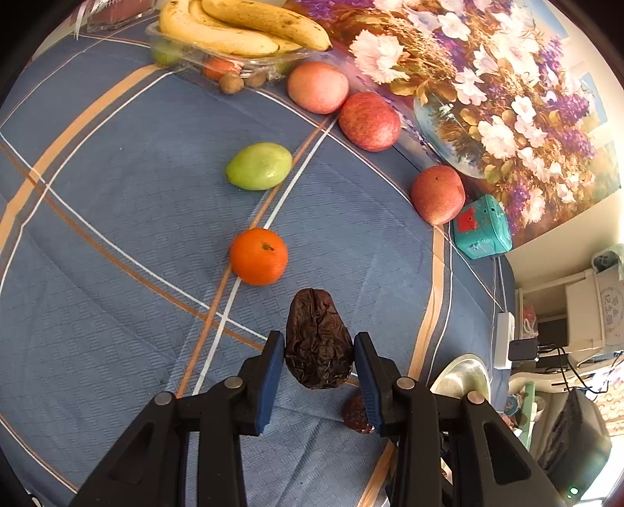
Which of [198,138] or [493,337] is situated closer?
[198,138]

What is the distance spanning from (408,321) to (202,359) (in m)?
0.201

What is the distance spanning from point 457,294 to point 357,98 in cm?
28.8

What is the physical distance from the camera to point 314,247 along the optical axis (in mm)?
203

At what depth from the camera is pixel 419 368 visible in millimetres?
239

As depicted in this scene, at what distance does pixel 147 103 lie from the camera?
0.478 ft

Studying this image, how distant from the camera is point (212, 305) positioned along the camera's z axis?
0.154 m

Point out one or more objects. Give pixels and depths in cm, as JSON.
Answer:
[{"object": "blue quilted worktop", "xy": [116, 273], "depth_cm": 12.3}]

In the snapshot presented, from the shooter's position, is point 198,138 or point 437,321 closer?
point 198,138

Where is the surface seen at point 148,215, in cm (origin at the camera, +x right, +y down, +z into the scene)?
(-12.3, -4.3, 14.1)

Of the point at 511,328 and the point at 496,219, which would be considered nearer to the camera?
the point at 496,219

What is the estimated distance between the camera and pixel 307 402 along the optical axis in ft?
0.564

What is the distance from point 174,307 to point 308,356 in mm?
98

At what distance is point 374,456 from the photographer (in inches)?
7.33

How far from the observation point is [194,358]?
0.459ft

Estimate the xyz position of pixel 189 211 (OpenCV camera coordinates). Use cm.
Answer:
(-9.5, -4.7, 15.8)

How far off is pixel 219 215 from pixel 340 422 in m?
0.199

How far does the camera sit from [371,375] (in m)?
0.082
